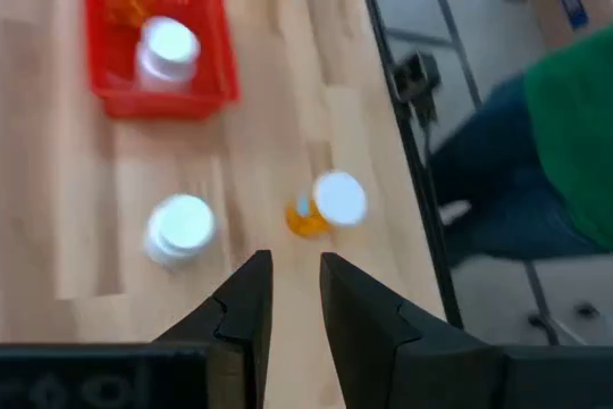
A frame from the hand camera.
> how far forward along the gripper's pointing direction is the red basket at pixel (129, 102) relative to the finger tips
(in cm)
Roughly 19.6 centimetres.
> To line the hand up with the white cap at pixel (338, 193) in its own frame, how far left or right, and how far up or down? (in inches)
Right: 1.9 inches; down: 1.4 inches.
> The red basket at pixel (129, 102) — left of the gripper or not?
Yes.
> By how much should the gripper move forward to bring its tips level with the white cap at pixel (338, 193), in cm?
Roughly 18.9 centimetres.
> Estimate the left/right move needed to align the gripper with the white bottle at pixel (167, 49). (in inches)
Left: 3.2 inches.
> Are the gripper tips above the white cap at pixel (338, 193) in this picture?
No.
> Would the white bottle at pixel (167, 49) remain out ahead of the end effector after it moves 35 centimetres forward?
No.
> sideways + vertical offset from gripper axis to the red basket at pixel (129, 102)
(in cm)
Left: 11.6 centimetres; up: 3.5 centimetres.
